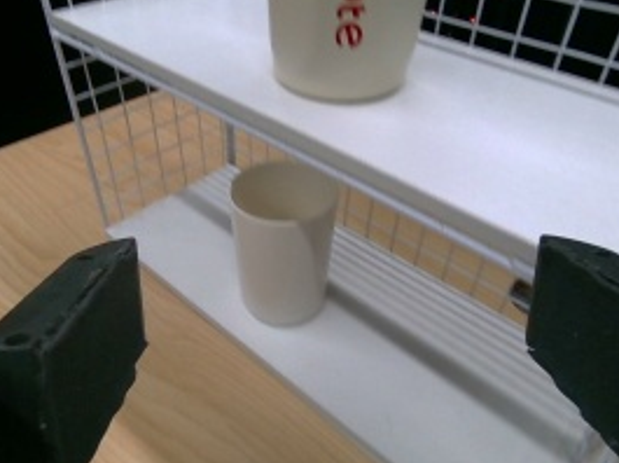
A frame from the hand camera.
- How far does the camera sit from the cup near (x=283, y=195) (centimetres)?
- Maybe 36.6 cm.
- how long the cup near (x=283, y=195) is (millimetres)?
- My estimate is 115 mm.
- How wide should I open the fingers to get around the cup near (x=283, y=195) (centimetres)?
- 6.3 cm, roughly.
